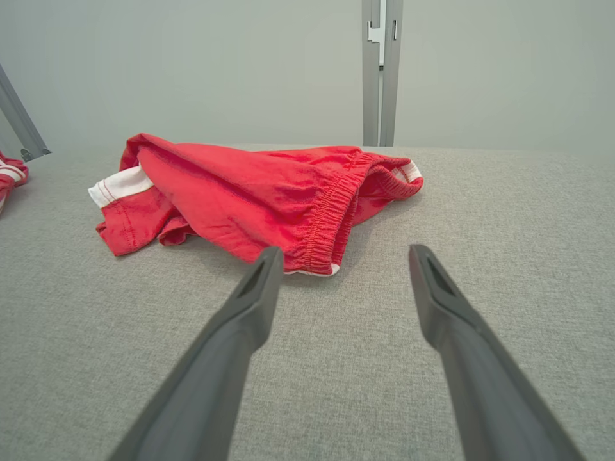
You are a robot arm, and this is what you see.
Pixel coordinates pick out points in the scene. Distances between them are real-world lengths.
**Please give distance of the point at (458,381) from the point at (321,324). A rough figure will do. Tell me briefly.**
6 inches or so.

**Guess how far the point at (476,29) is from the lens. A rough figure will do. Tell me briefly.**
It's roughly 23 inches from the lens.

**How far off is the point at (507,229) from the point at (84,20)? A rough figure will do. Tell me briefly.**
Around 38 inches.

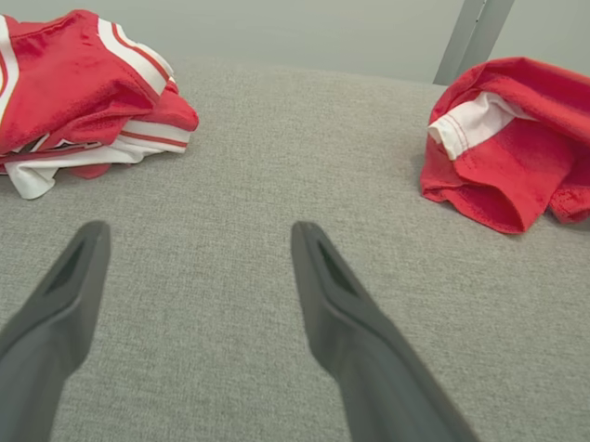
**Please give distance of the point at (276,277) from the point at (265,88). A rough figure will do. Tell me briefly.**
9 inches or so.

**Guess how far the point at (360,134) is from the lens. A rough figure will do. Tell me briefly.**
It's roughly 15 inches from the lens.

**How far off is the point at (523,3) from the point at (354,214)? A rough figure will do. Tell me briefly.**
Around 26 inches.

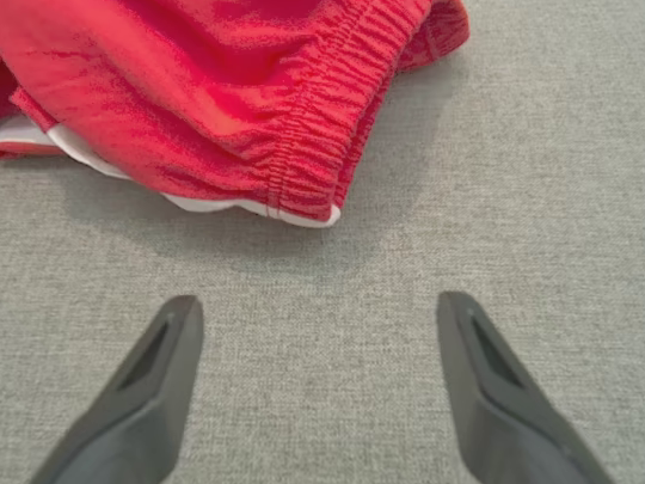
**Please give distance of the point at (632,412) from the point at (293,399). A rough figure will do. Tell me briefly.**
4 inches or so.

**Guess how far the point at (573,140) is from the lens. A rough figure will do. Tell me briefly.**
It's roughly 9 inches from the lens.

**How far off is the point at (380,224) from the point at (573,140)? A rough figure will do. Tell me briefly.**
Around 3 inches.

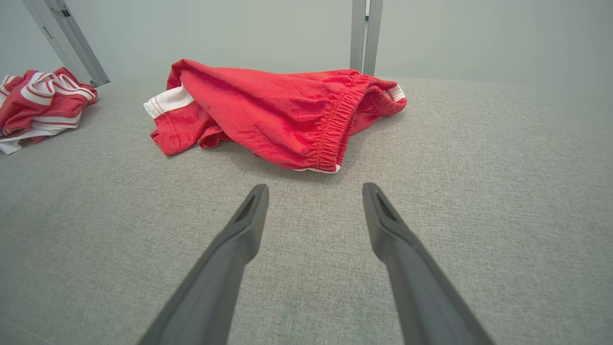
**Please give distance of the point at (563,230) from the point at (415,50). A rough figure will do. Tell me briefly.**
24 inches or so.

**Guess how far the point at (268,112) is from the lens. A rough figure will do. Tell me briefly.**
It's roughly 9 inches from the lens.

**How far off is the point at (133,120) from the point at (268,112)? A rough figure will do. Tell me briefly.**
Around 10 inches.

